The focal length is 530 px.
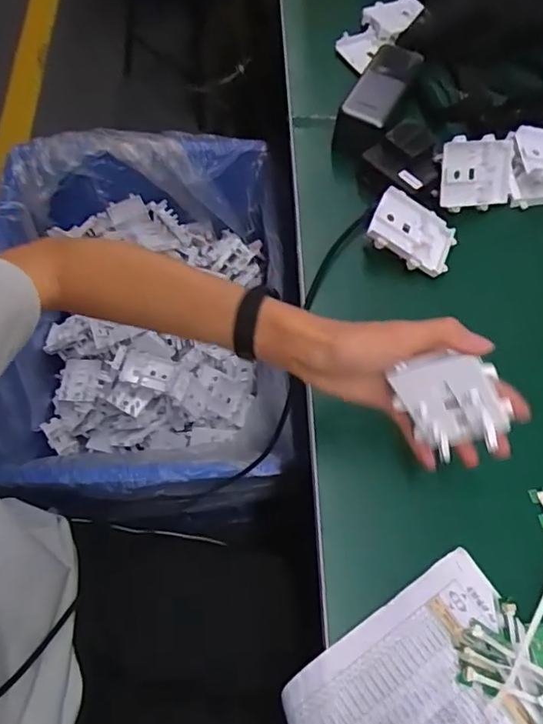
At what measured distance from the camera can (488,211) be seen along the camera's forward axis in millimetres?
570

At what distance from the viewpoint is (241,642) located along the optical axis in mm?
532

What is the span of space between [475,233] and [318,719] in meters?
0.469

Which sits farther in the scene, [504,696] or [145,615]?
[145,615]

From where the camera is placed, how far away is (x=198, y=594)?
0.545 meters

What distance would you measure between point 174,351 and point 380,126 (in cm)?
45.7

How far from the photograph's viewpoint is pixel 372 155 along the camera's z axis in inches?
22.18

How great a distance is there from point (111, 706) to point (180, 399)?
16.48 inches

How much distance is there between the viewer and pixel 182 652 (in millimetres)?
528

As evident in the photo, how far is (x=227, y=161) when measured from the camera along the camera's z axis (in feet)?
2.658

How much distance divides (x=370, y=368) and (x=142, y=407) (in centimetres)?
53.6

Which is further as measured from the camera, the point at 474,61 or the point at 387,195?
the point at 474,61

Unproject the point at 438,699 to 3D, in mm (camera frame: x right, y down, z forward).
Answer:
(119, 241, 372)

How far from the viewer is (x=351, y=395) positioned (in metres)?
0.404

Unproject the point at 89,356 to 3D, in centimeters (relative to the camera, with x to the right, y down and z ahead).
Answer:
(-29.8, -0.8, 86.1)

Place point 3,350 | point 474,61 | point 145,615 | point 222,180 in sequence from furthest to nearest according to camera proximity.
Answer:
point 222,180 > point 474,61 > point 145,615 > point 3,350

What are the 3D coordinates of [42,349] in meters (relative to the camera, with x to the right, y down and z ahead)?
(-0.361, -0.019, 0.828)

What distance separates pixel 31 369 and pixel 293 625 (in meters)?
0.536

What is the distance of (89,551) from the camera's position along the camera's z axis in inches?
22.04

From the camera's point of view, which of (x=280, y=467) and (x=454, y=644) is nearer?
(x=454, y=644)

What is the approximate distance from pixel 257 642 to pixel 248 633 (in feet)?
0.039

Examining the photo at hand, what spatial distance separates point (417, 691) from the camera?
0.375m

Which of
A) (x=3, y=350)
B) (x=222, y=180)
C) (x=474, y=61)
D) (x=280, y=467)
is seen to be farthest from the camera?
(x=222, y=180)
